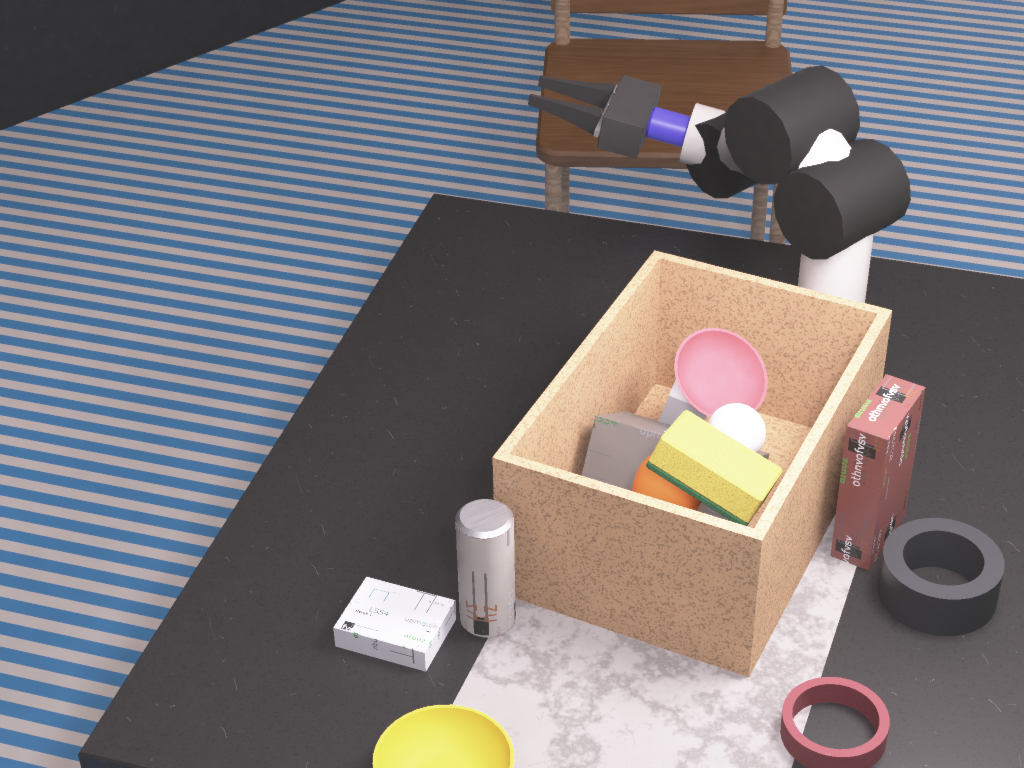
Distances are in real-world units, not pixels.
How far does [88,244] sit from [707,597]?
2.273 meters

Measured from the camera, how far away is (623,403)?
189.7 cm

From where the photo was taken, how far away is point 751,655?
5.305 feet

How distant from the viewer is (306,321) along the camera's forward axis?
334.7cm

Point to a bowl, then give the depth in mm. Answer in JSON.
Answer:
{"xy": [719, 371], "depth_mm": 1821}

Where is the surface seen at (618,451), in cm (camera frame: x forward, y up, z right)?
(176.6, -6.7, 10.6)

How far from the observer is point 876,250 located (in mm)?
3507

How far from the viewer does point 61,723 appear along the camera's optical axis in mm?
2562

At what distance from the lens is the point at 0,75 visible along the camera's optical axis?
12.744 feet

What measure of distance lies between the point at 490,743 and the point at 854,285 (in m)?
0.696

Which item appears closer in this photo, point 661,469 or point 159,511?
point 661,469

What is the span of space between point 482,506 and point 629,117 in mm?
755

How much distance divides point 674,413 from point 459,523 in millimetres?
314

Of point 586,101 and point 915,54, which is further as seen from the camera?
point 915,54

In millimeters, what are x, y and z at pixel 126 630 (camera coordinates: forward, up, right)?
(2709, -375, -587)

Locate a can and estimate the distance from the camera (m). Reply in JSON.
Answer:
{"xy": [486, 567], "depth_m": 1.618}

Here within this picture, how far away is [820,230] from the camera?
6.170 feet

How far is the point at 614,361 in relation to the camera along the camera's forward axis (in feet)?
6.012

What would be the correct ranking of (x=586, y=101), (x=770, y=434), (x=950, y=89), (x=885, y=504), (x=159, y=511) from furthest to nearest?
(x=950, y=89)
(x=159, y=511)
(x=586, y=101)
(x=770, y=434)
(x=885, y=504)
